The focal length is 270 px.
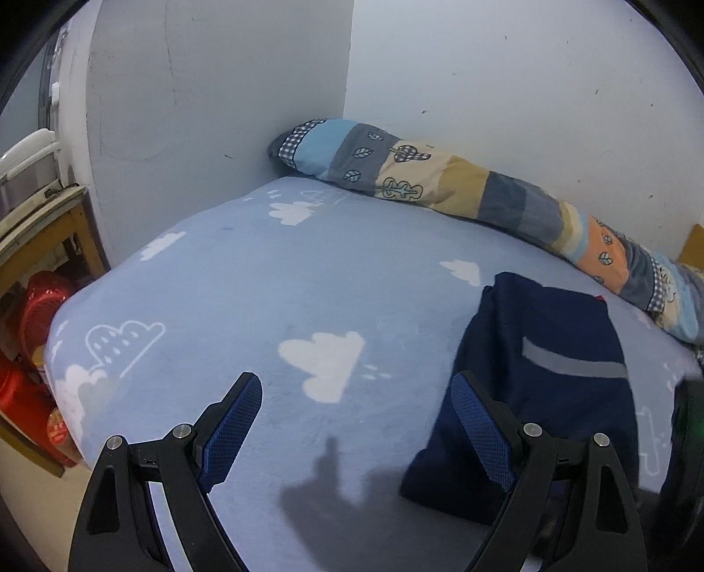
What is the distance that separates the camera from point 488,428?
0.078 m

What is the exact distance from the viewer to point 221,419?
7.7 centimetres

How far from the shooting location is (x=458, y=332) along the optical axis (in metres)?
0.394

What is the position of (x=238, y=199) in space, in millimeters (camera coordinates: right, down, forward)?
(-348, -302, 719)

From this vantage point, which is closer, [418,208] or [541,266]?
[541,266]

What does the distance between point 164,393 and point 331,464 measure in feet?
0.706

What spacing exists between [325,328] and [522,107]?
1.191m

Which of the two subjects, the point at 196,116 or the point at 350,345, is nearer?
the point at 350,345

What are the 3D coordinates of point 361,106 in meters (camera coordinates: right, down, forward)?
(0.024, -0.873, 1.006)

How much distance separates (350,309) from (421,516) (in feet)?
0.975

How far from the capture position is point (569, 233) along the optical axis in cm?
56.7

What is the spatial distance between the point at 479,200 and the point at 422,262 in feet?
0.932

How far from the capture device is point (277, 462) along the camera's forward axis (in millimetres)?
228

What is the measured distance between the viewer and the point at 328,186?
2.770 feet

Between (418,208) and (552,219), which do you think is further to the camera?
(418,208)

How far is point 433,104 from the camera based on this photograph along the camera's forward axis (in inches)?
35.79

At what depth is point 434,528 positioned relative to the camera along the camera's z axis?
0.601 feet

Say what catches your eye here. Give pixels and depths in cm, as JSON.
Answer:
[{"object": "bed", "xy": [247, 282], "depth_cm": 43.6}]
